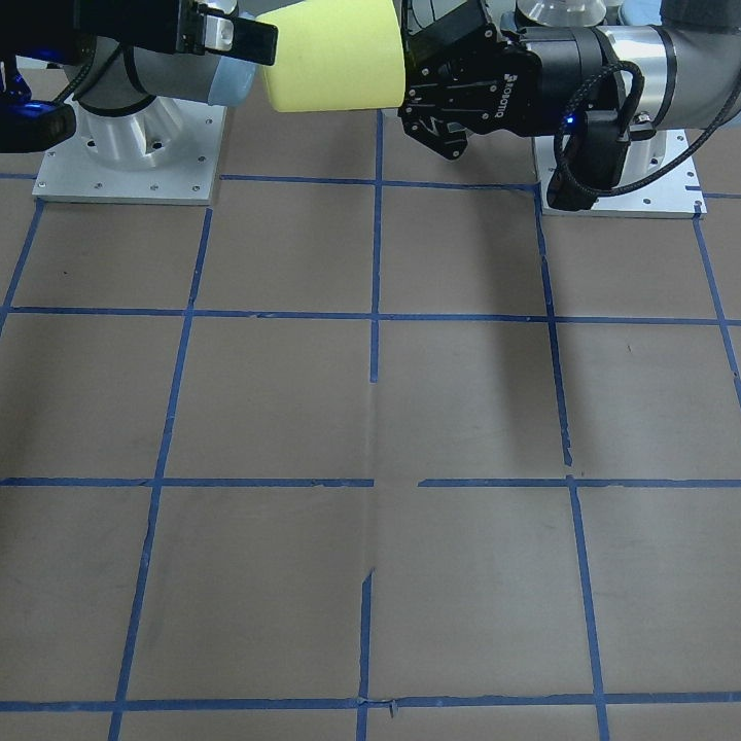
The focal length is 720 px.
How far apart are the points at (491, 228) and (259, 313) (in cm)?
35.7
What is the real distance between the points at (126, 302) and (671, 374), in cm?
73.2
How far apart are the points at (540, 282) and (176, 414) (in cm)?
51.8
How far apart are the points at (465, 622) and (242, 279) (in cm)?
54.3
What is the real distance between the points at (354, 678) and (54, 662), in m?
0.310
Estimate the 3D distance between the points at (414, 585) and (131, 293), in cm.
54.6
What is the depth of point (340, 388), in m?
0.911
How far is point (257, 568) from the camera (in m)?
0.798
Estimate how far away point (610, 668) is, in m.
0.762
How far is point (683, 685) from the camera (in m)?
0.754
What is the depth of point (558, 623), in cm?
77.9
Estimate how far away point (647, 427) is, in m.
0.905
